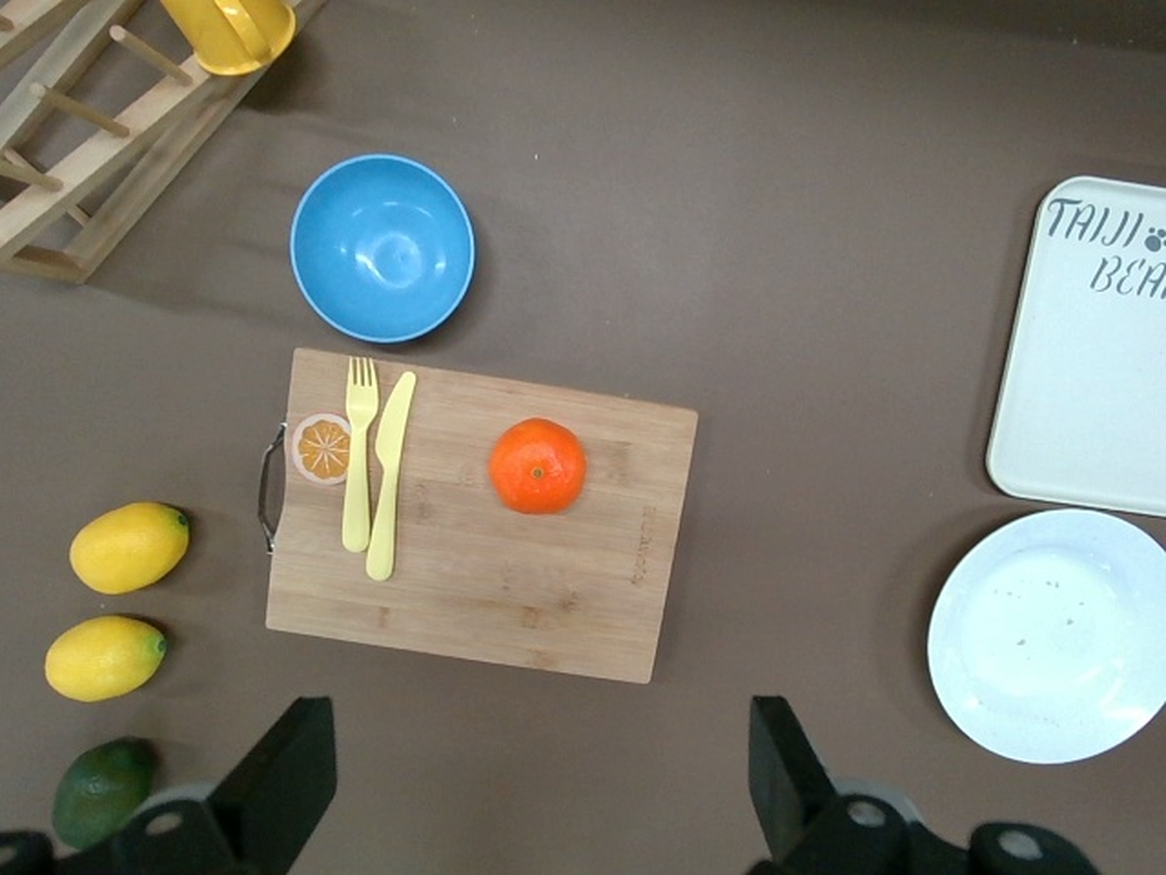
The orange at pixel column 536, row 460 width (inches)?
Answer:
The orange at pixel column 536, row 460: about 2.9 inches.
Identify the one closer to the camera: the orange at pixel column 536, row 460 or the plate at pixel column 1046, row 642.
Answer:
The orange sits closer.
